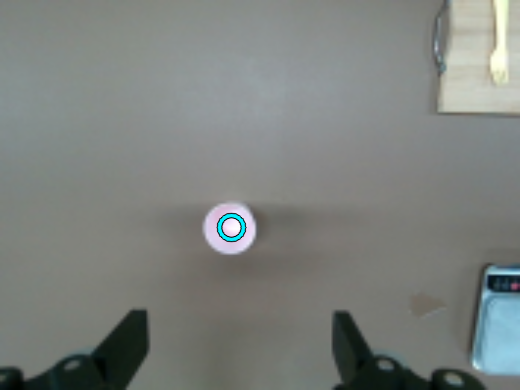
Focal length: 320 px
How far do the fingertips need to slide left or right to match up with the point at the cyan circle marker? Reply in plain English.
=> Approximately 1.7 inches to the left.
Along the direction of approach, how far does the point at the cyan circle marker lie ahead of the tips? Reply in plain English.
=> Approx. 15.0 inches.
